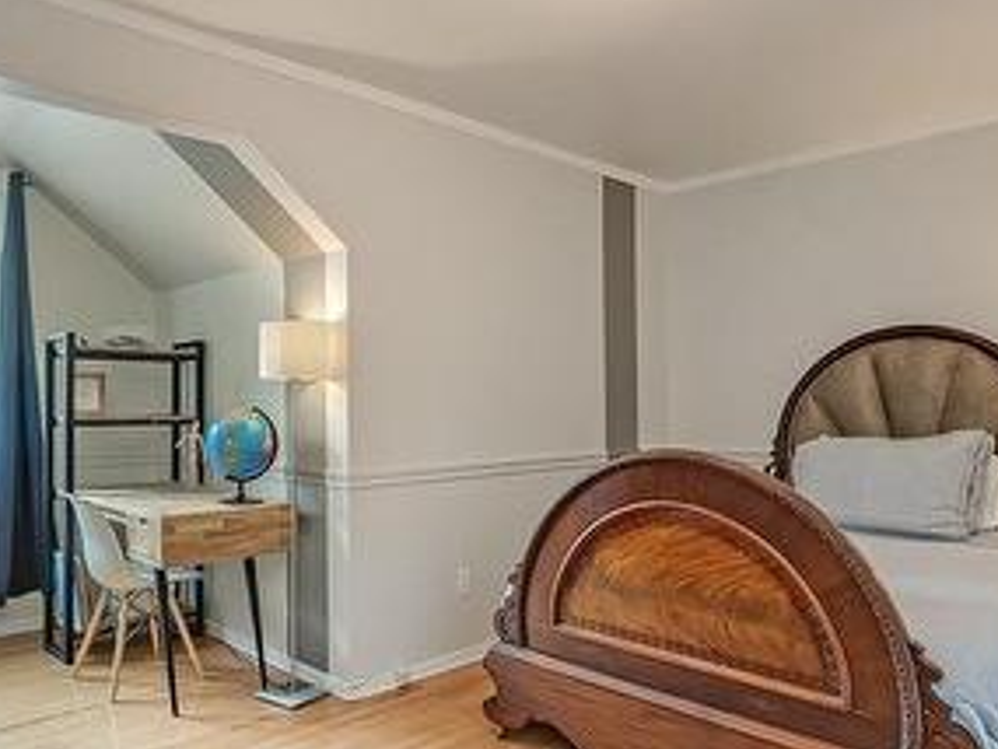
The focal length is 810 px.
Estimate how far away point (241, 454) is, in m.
3.29
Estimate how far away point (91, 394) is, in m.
3.93
